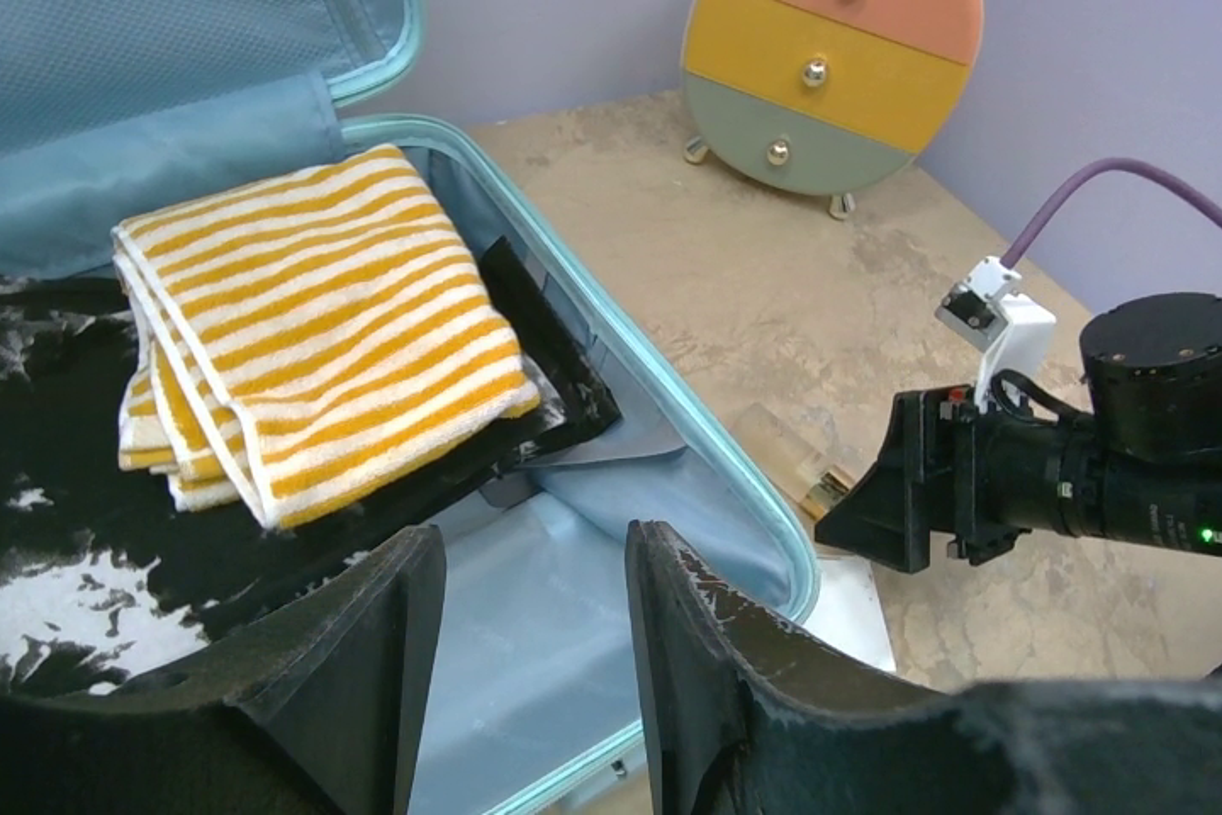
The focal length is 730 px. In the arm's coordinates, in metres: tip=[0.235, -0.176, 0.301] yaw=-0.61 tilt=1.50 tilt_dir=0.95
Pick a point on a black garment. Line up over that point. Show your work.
Black garment: at (17, 494)
Where the gripper would land: (480, 807)
Error right in the image ≈ -0.228 m
Error up in the image ≈ 0.109 m
Image right, in the arm's axes = (cos(yaw), sin(yaw)) = (cos(-0.61), sin(-0.61)) = (0.820, -0.573)
Image up, in the arm's axes = (-sin(yaw), cos(yaw)) = (0.573, 0.820)
Move = error right · image right + error up · image up = -0.228 · (0.820, -0.573) + 0.109 · (0.573, 0.820) = (-0.125, 0.220) m
Goal = tip + move = (0.235, -0.176) + (-0.125, 0.220) = (0.110, 0.044) m
Distance to move = √((-0.125)² + 0.220²) = 0.253 m
Lined up to begin with (within 0.02 m)? 0.253 ≥ 0.02, so no
